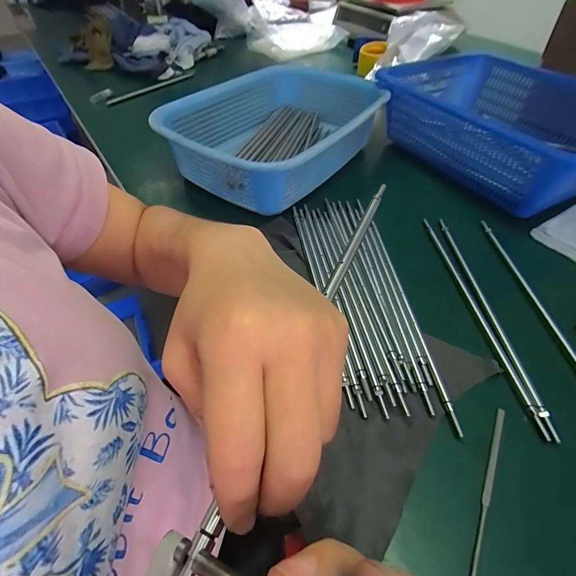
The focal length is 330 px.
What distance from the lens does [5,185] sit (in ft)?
0.57

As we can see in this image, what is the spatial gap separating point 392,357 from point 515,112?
1.850 ft

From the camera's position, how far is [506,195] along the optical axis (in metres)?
0.44

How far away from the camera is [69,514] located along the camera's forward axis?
15.0cm

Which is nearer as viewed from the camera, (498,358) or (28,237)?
(28,237)

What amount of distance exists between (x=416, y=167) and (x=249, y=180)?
311mm

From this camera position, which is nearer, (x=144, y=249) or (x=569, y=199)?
(x=144, y=249)

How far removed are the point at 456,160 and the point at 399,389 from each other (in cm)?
39.2

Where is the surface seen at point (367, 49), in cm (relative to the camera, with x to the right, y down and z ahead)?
(18.2, -54.6, 74.9)

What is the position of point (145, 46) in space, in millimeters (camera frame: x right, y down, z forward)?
(-326, -550, 746)

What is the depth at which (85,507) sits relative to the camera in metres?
0.16

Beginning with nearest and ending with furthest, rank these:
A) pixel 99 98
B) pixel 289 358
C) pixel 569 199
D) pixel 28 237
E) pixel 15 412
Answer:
pixel 289 358
pixel 15 412
pixel 28 237
pixel 569 199
pixel 99 98

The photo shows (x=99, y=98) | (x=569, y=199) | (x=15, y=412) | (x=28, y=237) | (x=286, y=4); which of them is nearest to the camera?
(x=15, y=412)

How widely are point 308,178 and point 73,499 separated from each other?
401 mm

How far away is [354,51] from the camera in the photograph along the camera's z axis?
33.90 inches

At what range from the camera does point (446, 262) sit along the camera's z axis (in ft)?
1.25

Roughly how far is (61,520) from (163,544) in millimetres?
68

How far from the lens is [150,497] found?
229 mm

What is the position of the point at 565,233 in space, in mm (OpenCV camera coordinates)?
(350, -69, 413)

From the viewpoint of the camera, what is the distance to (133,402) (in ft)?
0.64

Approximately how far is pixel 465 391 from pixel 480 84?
58.9 centimetres

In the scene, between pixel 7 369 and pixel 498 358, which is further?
pixel 498 358

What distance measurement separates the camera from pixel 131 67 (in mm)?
722
